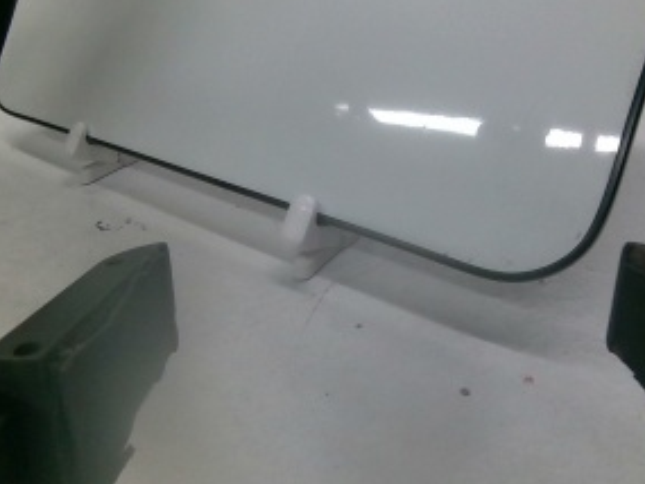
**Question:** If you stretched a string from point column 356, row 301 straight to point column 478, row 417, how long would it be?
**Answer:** 6.6 cm

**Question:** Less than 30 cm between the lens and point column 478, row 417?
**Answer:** yes

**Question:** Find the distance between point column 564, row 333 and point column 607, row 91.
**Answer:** 8.5 cm

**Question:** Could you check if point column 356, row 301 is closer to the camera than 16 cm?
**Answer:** no

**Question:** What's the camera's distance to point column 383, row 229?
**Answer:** 18.5 cm

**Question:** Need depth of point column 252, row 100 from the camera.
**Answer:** 22.3 cm

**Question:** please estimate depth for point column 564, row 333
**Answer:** 17.4 cm

